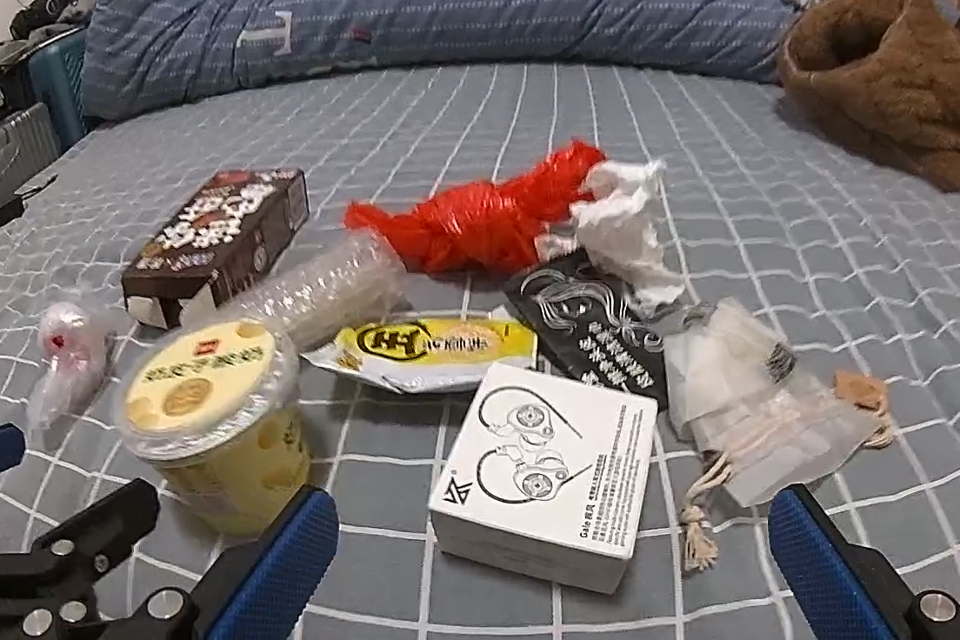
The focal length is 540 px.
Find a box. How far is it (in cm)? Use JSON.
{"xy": [542, 486], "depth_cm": 18.0}
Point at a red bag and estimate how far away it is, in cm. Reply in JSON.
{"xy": [474, 223], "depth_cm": 30.5}
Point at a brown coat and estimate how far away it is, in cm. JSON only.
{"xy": [880, 70], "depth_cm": 48.7}
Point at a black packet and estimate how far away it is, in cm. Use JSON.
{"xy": [580, 310], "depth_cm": 30.4}
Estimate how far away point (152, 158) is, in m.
0.59
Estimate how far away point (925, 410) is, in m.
0.26
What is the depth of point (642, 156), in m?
0.52
